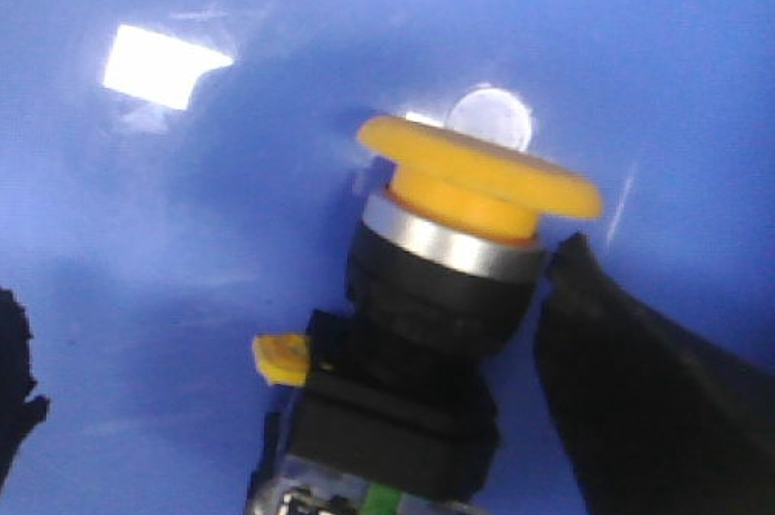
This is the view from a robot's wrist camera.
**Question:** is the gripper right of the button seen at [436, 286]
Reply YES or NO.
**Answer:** NO

